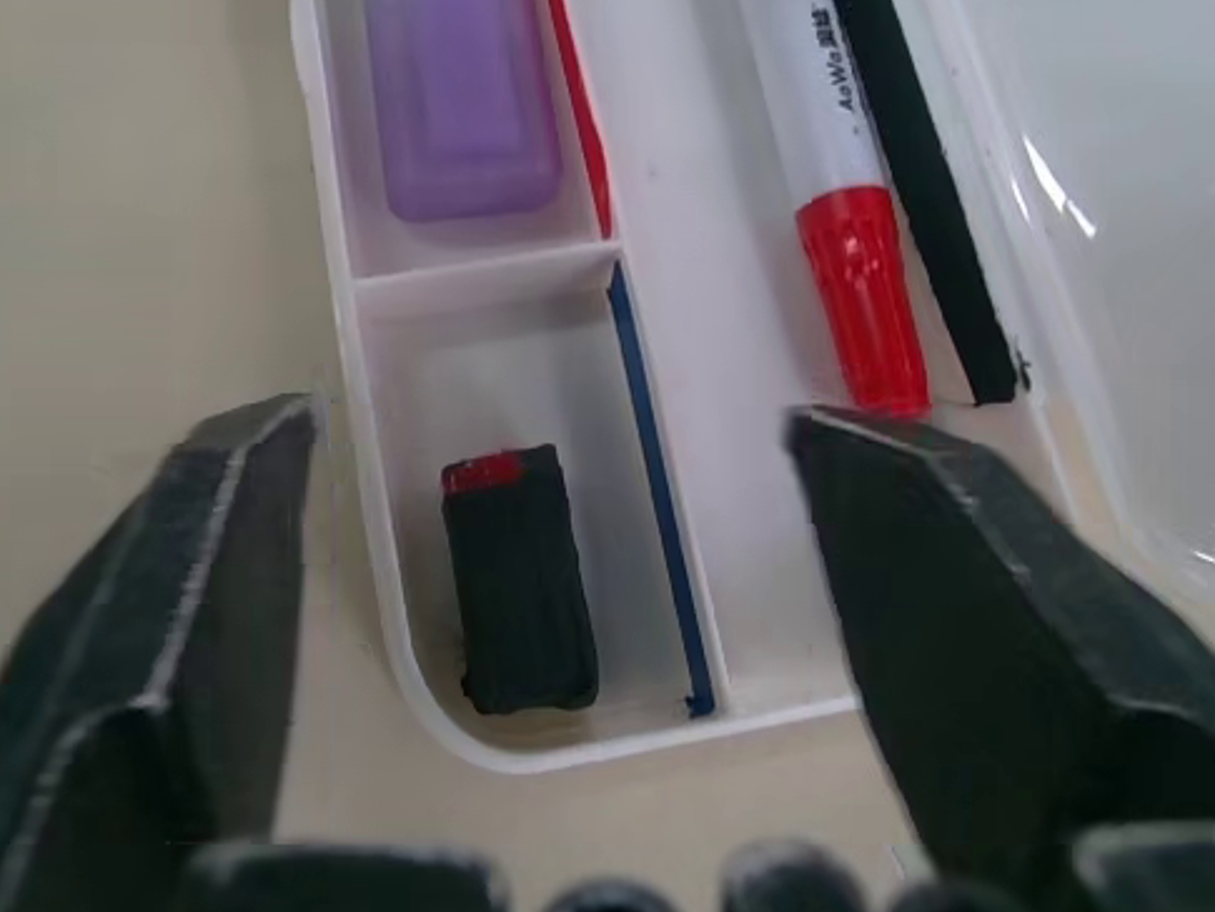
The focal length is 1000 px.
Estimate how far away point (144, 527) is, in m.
0.071
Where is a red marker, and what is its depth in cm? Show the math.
Position in the image: (790, 23)
Endpoints: (761, 79), (848, 56)
Apparent size = √((848 − 761)² + (79 − 56)²) = 90 px
Real size ≈ 1.3 cm
Distance = focal length × real size ÷ apparent size = 1000 × 1.3 ÷ 90 = 14.4 cm
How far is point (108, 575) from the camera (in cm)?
6.7
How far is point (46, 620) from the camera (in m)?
0.064
